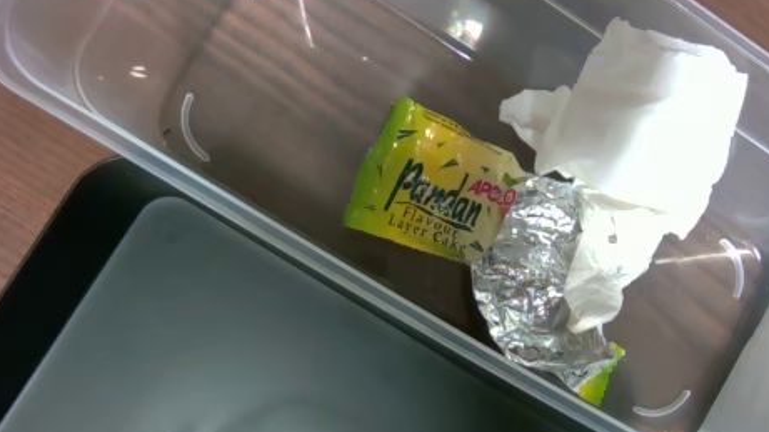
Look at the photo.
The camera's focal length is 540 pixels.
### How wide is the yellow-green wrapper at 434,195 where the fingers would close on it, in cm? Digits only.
6.5

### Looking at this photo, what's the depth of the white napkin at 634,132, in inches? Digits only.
7.8

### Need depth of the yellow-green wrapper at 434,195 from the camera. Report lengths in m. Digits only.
0.225

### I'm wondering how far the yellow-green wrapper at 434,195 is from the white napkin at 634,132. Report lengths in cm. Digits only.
8.0

